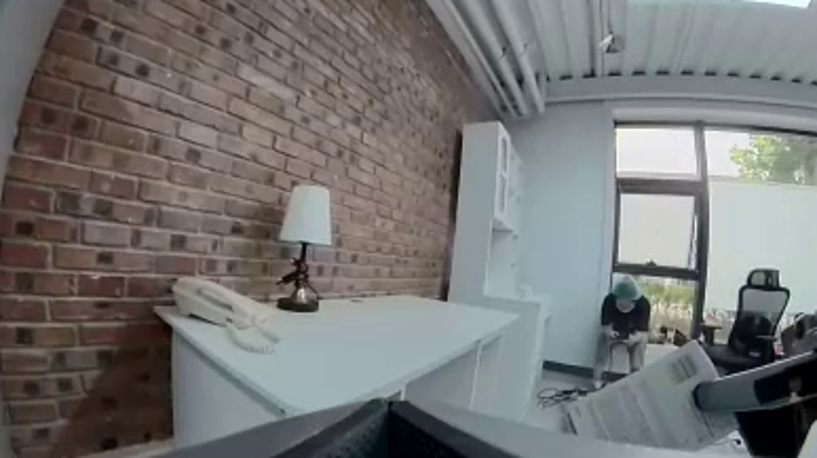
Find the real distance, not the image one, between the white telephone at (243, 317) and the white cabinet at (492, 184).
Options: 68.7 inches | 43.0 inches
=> 68.7 inches
